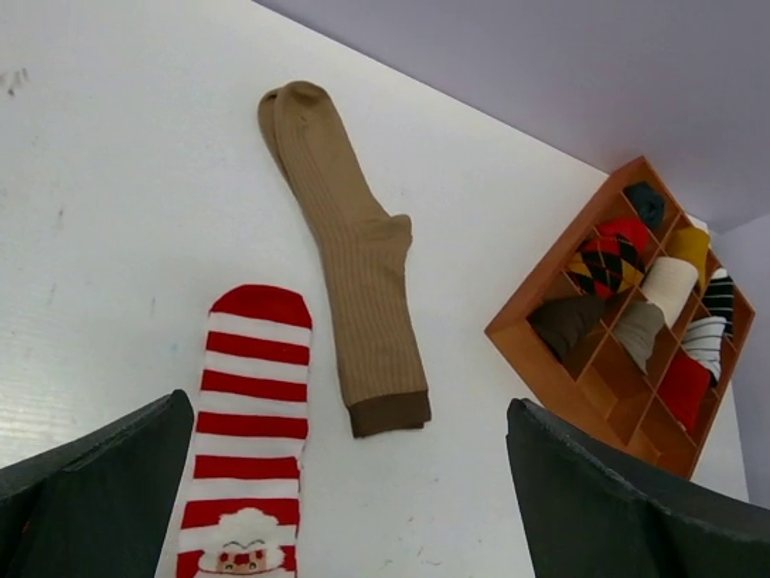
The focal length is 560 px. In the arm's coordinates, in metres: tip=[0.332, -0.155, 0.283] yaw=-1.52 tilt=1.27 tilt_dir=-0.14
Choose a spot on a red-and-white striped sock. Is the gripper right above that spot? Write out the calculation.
Red-and-white striped sock: pixel (239, 520)
Spot straight below the gripper: (158, 482)
Gap right in the image ~ 0.052 m
Gap up in the image ~ -0.024 m
Image right, in the arm's axes = (cos(yaw), sin(yaw)) = (cos(-1.52), sin(-1.52)) = (0.051, -0.999)
Image up, in the arm's axes = (-sin(yaw), cos(yaw)) = (0.999, 0.051)
Move = gap right * image right + gap up * image up = 0.052 * (0.051, -0.999) + (-0.024) * (0.999, 0.051) = (-0.021, -0.053) m
Target = tip + move = (0.332, -0.155) + (-0.021, -0.053) = (0.311, -0.208) m
Distance to move = sqrt((-0.021)**2 + (-0.053)**2) = 0.057 m
Lined up (within 0.02 m)? 0.057 >= 0.02, so no
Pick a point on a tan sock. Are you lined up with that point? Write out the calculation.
Tan sock: pixel (363, 241)
Spot straight below the gripper: (158, 482)
Gap right in the image ~ 0.141 m
Gap up in the image ~ 0.211 m
Image right, in the arm's axes = (cos(yaw), sin(yaw)) = (cos(-1.52), sin(-1.52)) = (0.051, -0.999)
Image up, in the arm's axes = (-sin(yaw), cos(yaw)) = (0.999, 0.051)
Move = gap right * image right + gap up * image up = 0.141 * (0.051, -0.999) + 0.211 * (0.999, 0.051) = (0.218, -0.130) m
Target = tip + move = (0.332, -0.155) + (0.218, -0.130) = (0.550, -0.285) m
Distance to move = sqrt(0.218**2 + (-0.130)**2) = 0.254 m
Lined up (within 0.02 m)? 0.254 >= 0.02, so no
